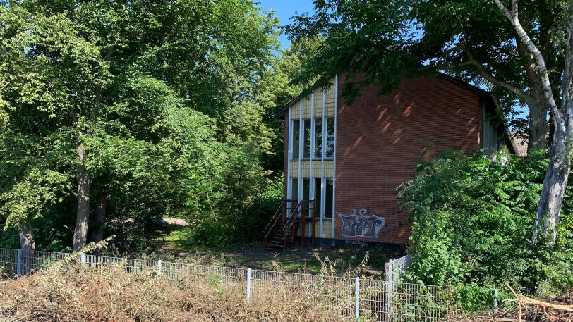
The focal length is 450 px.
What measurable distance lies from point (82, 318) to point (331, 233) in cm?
1437

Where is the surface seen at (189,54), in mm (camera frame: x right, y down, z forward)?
(-3652, -4011, 16812)

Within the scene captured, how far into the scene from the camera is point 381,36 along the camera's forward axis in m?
14.7

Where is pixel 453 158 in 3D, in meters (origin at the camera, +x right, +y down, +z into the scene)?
(5.53, -0.09, 14.81)

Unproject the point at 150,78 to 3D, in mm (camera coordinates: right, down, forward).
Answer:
(-4137, -2514, 13602)

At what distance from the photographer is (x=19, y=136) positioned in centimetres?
1381

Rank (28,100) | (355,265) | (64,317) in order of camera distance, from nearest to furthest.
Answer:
(64,317), (28,100), (355,265)

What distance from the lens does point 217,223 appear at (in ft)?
72.3

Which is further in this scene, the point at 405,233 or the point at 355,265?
the point at 405,233

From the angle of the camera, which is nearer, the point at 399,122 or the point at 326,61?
the point at 326,61

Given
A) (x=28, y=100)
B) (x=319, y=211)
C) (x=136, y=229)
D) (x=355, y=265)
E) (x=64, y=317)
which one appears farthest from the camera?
(x=319, y=211)

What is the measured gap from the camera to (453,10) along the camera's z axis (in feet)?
41.0

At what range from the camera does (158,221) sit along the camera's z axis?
1969cm

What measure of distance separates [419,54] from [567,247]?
8.89m

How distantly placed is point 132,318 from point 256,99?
29935 mm

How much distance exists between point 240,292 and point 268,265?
7321 mm

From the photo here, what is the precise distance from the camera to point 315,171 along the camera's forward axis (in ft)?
70.6

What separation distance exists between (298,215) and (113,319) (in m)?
14.6

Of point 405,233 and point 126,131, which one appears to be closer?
point 126,131

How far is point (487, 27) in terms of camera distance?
1511 cm

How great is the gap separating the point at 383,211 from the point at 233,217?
734cm

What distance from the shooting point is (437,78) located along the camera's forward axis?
66.0ft

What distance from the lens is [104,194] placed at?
17547mm
